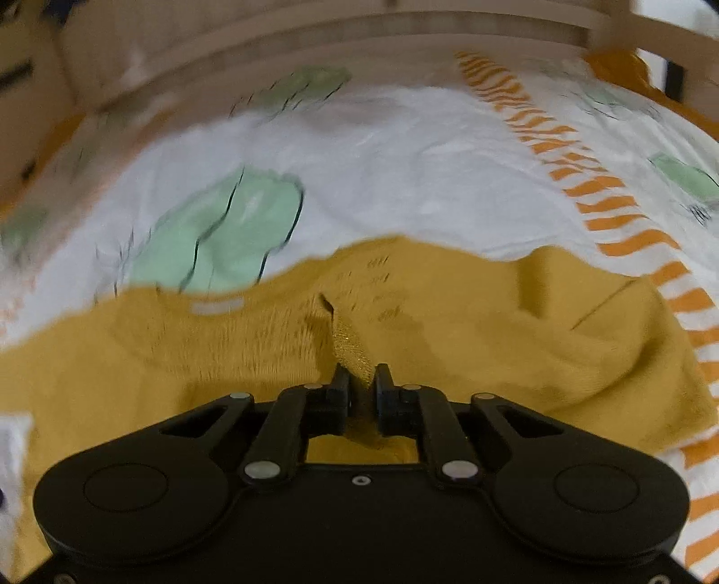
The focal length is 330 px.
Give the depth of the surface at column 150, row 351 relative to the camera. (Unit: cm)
22.0 centimeters
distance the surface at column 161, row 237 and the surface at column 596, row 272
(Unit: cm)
41.8 centimeters
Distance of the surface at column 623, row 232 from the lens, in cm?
21.7 centimeters
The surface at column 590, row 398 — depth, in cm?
13.7 centimeters
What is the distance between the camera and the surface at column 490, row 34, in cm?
65.4 centimeters
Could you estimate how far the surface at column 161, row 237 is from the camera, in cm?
33.3 centimeters
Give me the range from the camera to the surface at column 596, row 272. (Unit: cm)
18.2 centimeters
